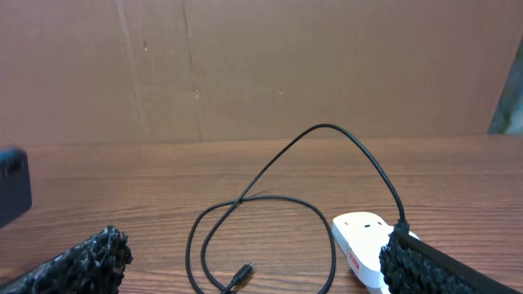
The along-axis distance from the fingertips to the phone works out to 12.1 centimetres.
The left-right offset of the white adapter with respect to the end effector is 12.3 centimetres to the right.
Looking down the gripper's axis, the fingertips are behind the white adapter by 17.7 centimetres.
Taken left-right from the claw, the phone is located 21.3 centimetres to the left.
